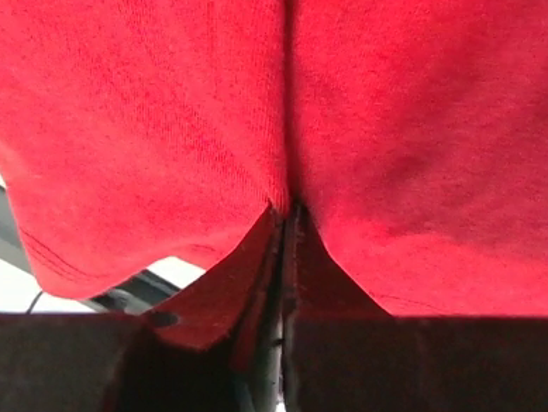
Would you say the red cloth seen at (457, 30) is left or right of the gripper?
Right!
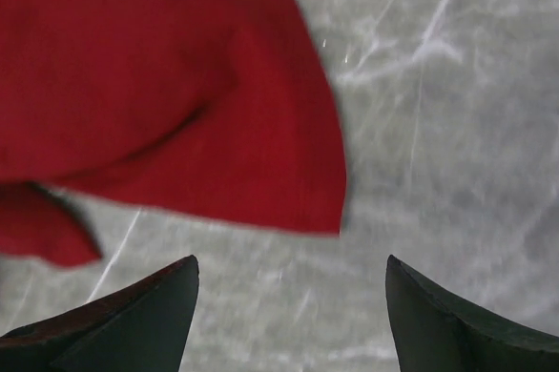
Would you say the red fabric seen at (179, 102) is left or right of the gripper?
Left!
